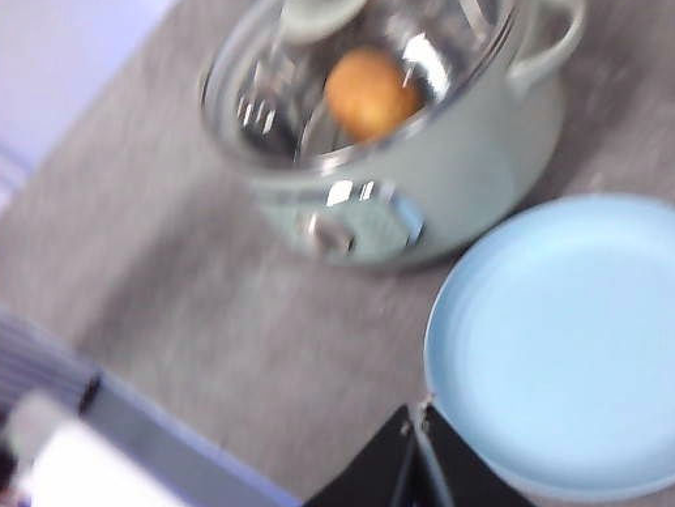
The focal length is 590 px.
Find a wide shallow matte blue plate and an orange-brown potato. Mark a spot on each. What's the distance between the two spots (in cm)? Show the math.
Wide shallow matte blue plate: at (598, 348), depth ~ 36.9 cm
Orange-brown potato: at (370, 96), depth ~ 41.5 cm
Difference across the image ~ 22.8 cm
Depth difference = 41.5 - 36.9 = 4.6 cm
Straight-line distance = sqrt(difference across the image**2 + depth difference**2) = sqrt(22.8**2 + 4.6**2) = 23.3 cm
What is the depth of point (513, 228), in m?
0.413
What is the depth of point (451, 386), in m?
0.387
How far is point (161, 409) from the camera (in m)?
0.489
